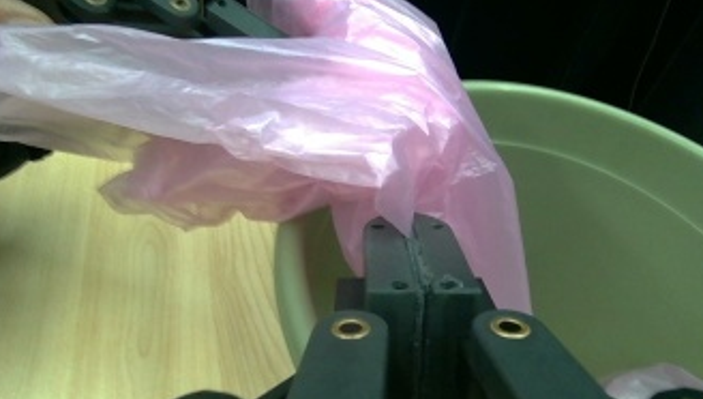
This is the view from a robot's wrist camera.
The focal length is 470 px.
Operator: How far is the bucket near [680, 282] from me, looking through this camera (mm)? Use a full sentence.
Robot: In this image, the depth of the bucket near [680, 282] is roughly 223 millimetres.
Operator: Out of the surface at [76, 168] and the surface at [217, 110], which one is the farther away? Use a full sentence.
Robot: Comparing how far the surface at [76, 168] and the surface at [217, 110] are from the camera, the farther is the surface at [76, 168].
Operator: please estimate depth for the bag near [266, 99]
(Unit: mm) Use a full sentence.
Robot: The image puts the bag near [266, 99] at a depth of 110 millimetres.
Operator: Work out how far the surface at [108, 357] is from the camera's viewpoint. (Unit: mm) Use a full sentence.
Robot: Relative to the camera, the surface at [108, 357] sits at a depth of 311 millimetres.
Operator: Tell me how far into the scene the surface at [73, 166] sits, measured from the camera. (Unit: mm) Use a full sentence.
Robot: From the lens, the surface at [73, 166] is about 440 millimetres away.
